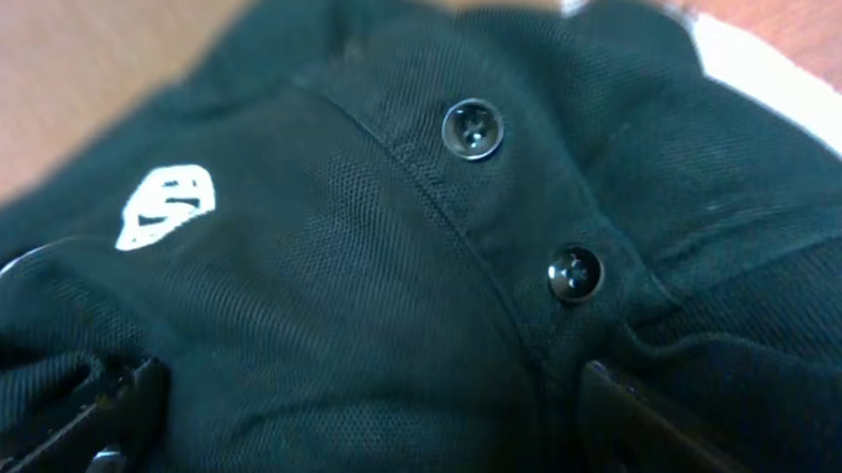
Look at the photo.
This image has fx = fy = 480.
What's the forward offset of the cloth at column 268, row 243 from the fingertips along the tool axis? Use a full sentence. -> Moving straight along its axis, the tool tip reaches the level of the cloth at column 268, row 243 after 1.1 centimetres.
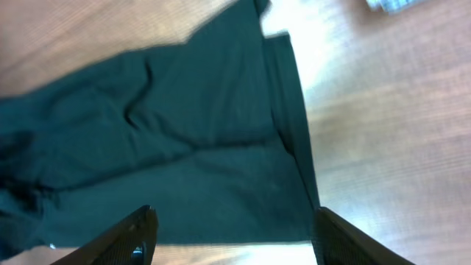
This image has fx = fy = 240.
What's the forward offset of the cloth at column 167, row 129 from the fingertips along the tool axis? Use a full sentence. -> Moving straight along its axis, the tool tip reaches the level of the cloth at column 167, row 129 after 22.3 centimetres.
